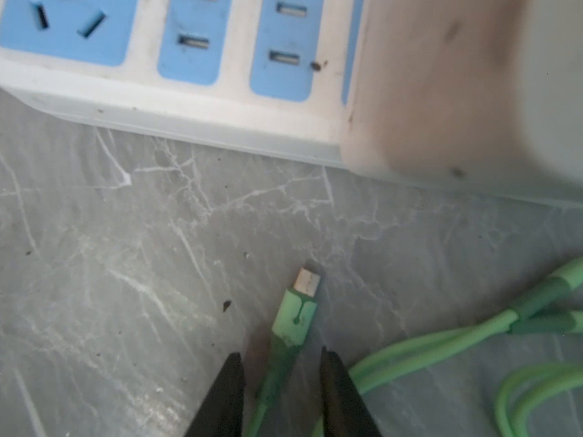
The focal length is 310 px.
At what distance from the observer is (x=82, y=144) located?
0.102m

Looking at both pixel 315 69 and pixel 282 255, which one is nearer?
pixel 315 69

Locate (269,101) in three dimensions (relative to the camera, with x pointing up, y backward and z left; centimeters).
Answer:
(2.8, -7.7, 0.6)

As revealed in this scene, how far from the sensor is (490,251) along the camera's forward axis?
0.109m

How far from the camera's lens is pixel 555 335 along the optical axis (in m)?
0.110

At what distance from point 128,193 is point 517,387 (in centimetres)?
14.3

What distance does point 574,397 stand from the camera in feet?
0.361

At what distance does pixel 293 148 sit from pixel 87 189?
7.2cm

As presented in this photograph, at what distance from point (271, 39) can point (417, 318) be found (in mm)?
93

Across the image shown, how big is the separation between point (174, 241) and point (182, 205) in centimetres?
1.1

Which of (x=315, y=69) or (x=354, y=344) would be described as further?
(x=354, y=344)

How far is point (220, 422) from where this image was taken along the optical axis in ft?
0.232

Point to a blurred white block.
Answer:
[542, 69]

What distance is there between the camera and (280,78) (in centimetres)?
7.7

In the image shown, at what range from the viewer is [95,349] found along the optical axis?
0.334 feet

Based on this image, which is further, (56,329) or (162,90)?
(56,329)

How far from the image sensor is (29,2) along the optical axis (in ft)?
0.243

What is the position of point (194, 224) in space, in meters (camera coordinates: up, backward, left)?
(-0.002, -0.104, 0.033)
